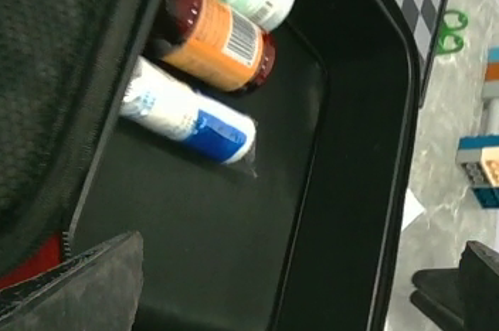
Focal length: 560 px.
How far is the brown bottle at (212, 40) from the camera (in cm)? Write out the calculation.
Real size ≈ 4.0 cm
Edge pixels: (195, 75), (230, 7)
Size in pixels = √((230 - 195)² + (75 - 7)²) = 76 px
Depth = focal length · real size / size in pixels = 560 · 4.0 / 76 = 29.5 cm
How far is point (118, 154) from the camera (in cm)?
28.4
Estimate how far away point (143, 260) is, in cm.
29.6
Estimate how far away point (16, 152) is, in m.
0.16
